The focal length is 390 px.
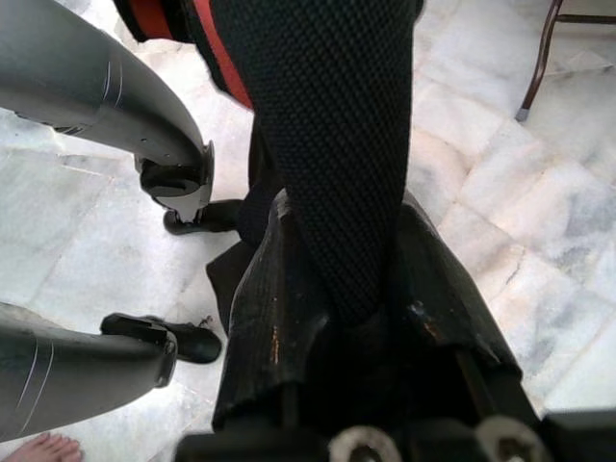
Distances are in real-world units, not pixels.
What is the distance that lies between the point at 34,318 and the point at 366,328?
86.4 cm

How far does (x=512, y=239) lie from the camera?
0.843m

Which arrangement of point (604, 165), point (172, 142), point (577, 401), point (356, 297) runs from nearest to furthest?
point (356, 297) < point (172, 142) < point (577, 401) < point (604, 165)

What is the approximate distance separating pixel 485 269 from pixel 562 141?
0.386 metres

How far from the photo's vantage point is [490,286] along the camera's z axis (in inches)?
31.95

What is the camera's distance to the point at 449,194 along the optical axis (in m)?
0.875

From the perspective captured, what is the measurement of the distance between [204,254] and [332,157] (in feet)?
2.452

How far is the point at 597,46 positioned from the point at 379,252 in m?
1.294

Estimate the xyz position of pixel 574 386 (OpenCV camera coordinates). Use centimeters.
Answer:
(51.9, 31.5, 75.3)

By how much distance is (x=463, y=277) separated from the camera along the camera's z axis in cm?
6.1

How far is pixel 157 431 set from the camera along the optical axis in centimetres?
70.7

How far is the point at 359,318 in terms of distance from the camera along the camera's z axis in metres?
0.063

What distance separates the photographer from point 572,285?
0.812 metres

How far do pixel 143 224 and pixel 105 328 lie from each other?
397 mm

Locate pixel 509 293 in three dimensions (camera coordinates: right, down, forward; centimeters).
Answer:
(42.2, 14.2, 80.7)

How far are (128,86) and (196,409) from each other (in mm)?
609

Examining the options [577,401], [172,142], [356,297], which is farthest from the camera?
[577,401]

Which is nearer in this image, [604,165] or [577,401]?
[577,401]

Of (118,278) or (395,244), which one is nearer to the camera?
(395,244)

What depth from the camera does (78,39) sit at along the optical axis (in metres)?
0.283

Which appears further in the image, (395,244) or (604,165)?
(604,165)

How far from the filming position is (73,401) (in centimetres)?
31.1

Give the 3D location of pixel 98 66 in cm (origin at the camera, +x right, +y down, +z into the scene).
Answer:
(-16.0, -12.1, 29.6)
